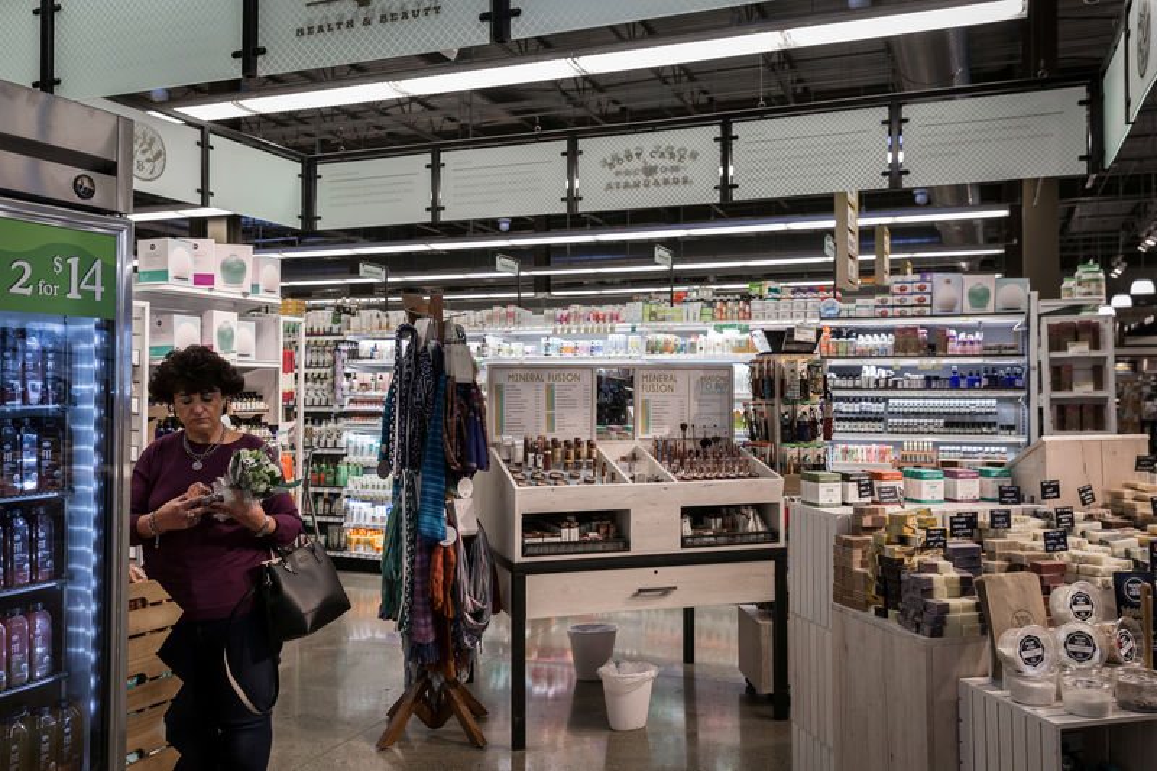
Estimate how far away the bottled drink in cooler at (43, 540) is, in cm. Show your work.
Edge pixels: (43, 507), (42, 582)
Real size ≈ 20.9 cm
Size in the image = √((43 - 42)² + (582 - 507)²) = 75 px
Focal length ≈ 890 px
Distance = focal length · real size / size in the image = 890 · 20.9 / 75 = 248.0 cm
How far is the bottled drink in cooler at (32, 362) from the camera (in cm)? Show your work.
Edge pixels: (29, 331), (32, 405)
Real size ≈ 19.5 cm
Size in the image = √((32 - 29)² + (405 - 331)²) = 74 px
Distance = focal length · real size / size in the image = 890 · 19.5 / 74 = 234.5 cm
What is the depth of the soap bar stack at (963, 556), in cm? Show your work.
Edge pixels: (943, 556), (982, 556)
Real size ≈ 14.1 cm
Size in the image = 982 - 943 = 39 px
Distance = focal length · real size / size in the image = 890 · 14.1 / 39 = 321.8 cm
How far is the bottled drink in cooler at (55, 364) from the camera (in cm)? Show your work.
Edge pixels: (53, 332), (54, 405)
Real size ≈ 19.6 cm
Size in the image = √((54 - 53)² + (405 - 332)²) = 73 px
Distance = focal length · real size / size in the image = 890 · 19.6 / 73 = 239.0 cm
